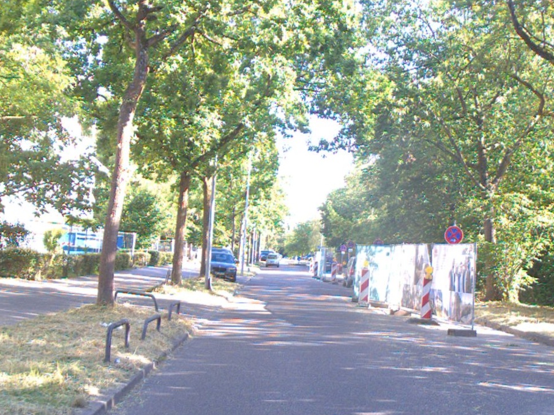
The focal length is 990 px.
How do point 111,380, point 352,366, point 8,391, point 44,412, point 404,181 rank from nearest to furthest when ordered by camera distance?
point 44,412 < point 8,391 < point 111,380 < point 352,366 < point 404,181

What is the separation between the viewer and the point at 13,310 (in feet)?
63.1

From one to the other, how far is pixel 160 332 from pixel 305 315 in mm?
10667

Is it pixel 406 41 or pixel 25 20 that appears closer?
pixel 25 20

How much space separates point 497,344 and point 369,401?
9533mm

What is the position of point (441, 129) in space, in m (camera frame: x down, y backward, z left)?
(-3.05, -41.22, -6.80)

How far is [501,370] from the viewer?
14324 millimetres

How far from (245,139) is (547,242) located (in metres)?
11.8

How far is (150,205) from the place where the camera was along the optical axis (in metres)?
66.8

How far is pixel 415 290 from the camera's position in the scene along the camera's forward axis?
2713 cm

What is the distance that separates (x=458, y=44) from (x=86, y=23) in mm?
16598

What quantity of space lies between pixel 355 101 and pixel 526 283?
31.3ft

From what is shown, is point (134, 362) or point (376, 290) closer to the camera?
point (134, 362)

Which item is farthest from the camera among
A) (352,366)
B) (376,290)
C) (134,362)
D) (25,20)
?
(376,290)

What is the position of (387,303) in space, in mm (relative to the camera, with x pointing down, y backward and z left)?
(3010, -32392, -3611)

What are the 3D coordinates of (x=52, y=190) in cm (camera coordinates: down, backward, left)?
(-62, -3814, 869)

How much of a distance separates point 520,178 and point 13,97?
21225 millimetres

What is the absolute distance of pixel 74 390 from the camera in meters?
9.50

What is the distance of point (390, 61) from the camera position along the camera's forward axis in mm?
39667

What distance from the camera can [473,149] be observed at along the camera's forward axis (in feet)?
140

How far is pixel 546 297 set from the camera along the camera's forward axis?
3824cm

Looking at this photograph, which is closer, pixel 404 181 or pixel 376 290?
pixel 376 290

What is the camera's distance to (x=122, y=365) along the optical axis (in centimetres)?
1154
